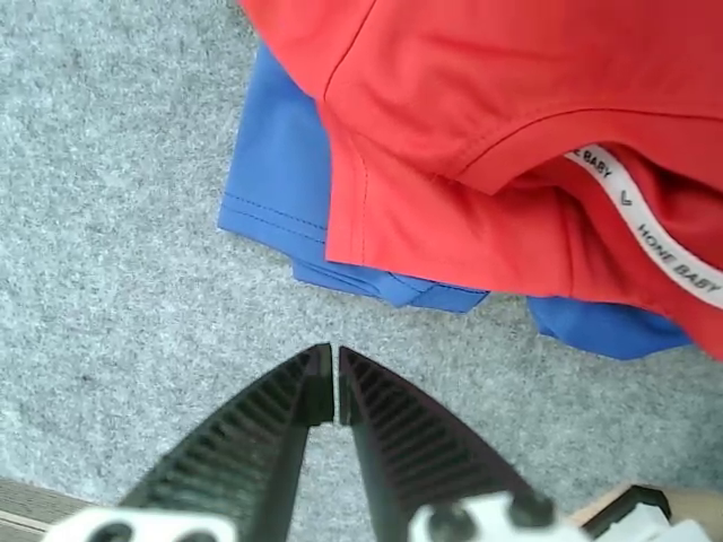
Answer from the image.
The spot at <565, 501> lies at roughly 9.6 in from the camera.
Of the two, the spot at <556, 408> and the spot at <397, 173>, the farther is the spot at <556, 408>.
For the spot at <329, 402> versus the blue shirt located at <284, 192>, closer to the camera is the spot at <329, 402>.
The spot at <339, 215> has a depth from the camera of 8.5 in.
The range from the camera to the spot at <109, 200> is 9.6 in.
